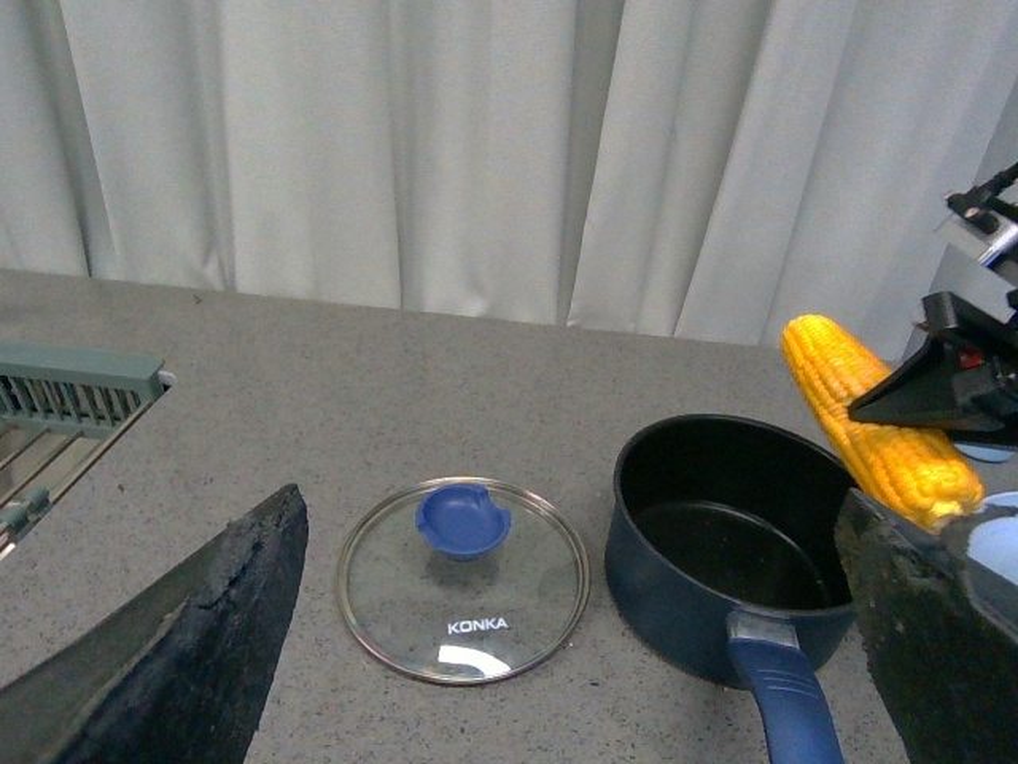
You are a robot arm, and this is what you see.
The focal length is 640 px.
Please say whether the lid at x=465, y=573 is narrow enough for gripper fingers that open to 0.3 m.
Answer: Yep
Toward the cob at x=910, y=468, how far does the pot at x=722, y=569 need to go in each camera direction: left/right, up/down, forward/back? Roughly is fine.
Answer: Right by 0.03 m, then up by 0.09 m, then back by 0.16 m
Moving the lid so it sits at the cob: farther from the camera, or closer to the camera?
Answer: Closer
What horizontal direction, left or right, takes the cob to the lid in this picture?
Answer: Left
